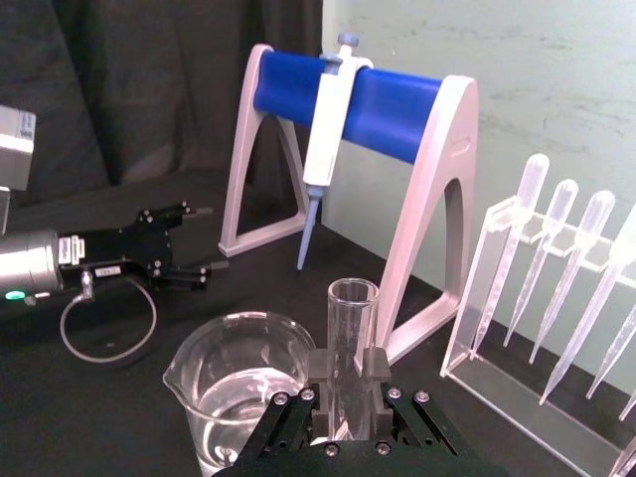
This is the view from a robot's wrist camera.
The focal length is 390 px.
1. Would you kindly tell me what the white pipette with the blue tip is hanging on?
It is hanging on the blue bar of a stand with pale side supports.
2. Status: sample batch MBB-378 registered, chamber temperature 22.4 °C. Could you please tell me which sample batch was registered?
MBB-378
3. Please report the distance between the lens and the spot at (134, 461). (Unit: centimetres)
approximately 32.2 cm
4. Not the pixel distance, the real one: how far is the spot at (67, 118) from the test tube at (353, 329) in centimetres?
approximately 70.9 cm
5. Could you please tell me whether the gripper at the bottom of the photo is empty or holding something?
It is holding a clear glass tube between its jaws.
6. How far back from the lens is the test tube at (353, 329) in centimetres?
approximately 13.9 cm
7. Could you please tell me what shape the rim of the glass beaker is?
Round, with a pouring spout
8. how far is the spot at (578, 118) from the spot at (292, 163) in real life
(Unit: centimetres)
approximately 43.5 cm
